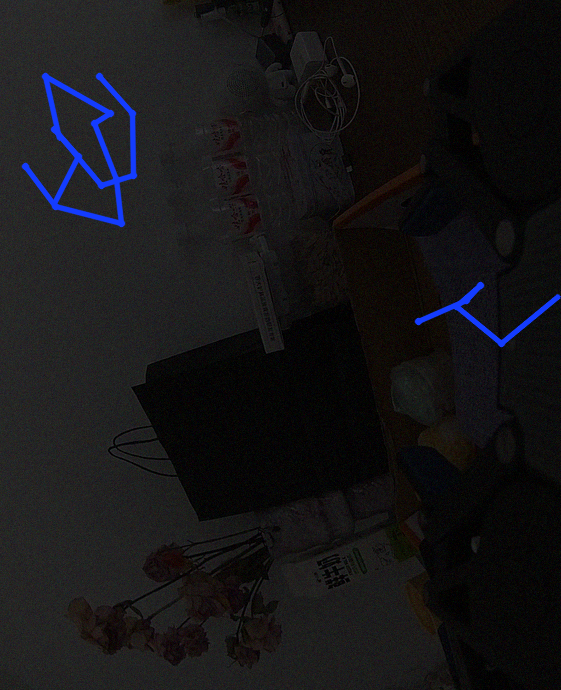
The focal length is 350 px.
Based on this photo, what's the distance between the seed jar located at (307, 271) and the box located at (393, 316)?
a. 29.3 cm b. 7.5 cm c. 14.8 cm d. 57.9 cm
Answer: c
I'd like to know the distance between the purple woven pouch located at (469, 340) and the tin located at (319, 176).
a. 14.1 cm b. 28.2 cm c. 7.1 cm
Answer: b
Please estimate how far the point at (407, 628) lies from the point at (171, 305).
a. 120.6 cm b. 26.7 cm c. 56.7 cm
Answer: a
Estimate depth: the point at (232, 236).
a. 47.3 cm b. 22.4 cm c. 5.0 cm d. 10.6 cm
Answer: a
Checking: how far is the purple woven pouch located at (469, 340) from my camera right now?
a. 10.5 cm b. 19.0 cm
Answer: b
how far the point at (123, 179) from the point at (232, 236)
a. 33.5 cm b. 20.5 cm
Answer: b
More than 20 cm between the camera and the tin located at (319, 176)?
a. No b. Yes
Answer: b
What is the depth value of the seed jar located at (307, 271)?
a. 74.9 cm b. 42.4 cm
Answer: b
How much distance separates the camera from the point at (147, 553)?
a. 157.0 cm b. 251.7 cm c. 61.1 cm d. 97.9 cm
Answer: c
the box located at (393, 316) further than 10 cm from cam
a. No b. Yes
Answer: b
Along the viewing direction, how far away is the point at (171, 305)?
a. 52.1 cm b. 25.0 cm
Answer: a
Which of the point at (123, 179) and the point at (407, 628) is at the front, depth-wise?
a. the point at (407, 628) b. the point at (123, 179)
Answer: b
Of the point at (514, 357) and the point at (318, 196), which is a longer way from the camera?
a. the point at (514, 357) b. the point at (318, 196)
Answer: b
